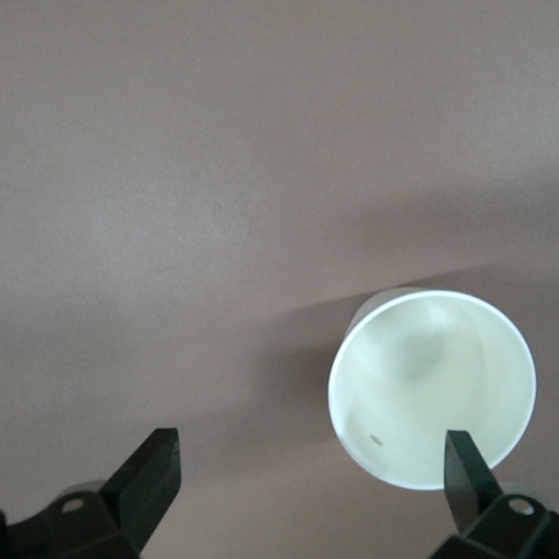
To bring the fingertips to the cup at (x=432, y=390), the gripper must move 2.3 inches right, 0.0 inches up and 2.9 inches forward.
